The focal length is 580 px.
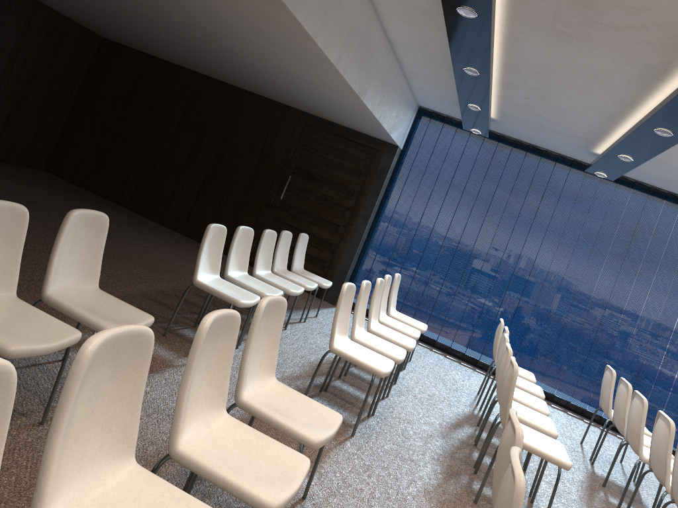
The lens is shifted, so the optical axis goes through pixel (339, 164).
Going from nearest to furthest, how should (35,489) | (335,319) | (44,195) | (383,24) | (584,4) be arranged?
(35,489), (584,4), (335,319), (383,24), (44,195)

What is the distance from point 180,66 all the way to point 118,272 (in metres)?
4.69

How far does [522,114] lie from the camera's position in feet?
22.2

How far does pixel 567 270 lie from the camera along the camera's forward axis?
25.5 ft

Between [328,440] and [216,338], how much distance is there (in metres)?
0.78

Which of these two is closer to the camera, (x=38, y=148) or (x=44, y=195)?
(x=44, y=195)

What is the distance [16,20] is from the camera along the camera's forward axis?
324 inches

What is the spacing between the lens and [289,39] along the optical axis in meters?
4.51

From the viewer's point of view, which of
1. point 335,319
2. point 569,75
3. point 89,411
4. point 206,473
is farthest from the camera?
point 569,75

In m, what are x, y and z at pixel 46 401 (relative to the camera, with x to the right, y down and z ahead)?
(-1.45, 1.17, 2.86)

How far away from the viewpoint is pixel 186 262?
7196 millimetres

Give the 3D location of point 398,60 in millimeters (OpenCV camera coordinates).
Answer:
(680, -1180, 6584)

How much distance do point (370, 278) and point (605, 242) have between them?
10.6 ft

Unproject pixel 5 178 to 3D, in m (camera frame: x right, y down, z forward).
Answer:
(-4.50, 0.19, 7.84)

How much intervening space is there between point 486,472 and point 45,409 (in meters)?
2.65

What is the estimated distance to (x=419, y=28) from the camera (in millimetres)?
5254

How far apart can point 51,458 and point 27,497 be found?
1008 mm

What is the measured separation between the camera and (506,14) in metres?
4.21

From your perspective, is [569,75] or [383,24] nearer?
[569,75]

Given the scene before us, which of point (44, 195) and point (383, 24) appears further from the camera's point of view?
point (44, 195)

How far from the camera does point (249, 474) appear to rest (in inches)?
79.8

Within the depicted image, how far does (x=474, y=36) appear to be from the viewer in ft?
13.8

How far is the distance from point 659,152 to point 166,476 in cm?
473
